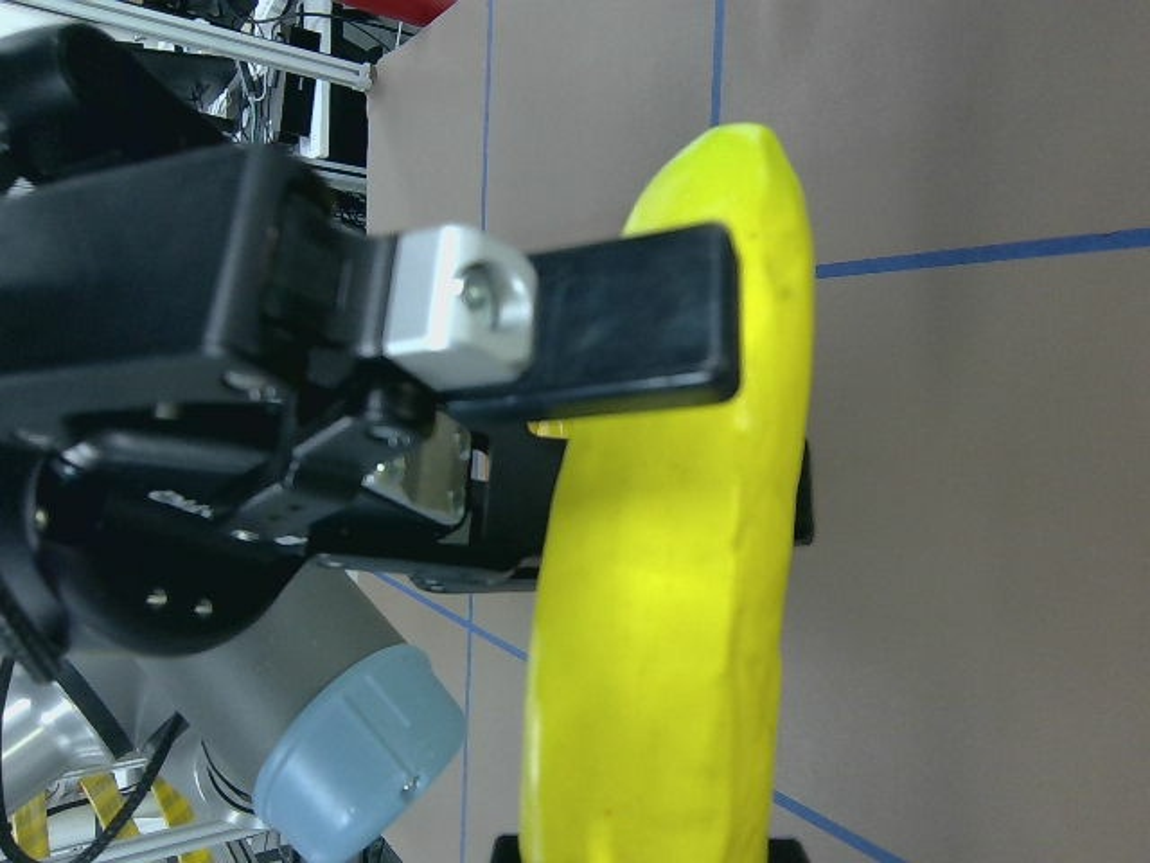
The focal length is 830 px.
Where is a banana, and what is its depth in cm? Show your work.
Location: (653, 673)
Edge pixels: (558, 485), (793, 508)
Size in pixels = √((793 - 558)² + (508 - 485)²) = 236 px
Physical size ≈ 4.0 cm
Depth = focal length × physical size / size in pixels = 830 × 4.0 / 236 = 14.1 cm
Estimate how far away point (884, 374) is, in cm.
56.0
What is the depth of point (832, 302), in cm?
59.6
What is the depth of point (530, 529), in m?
0.190
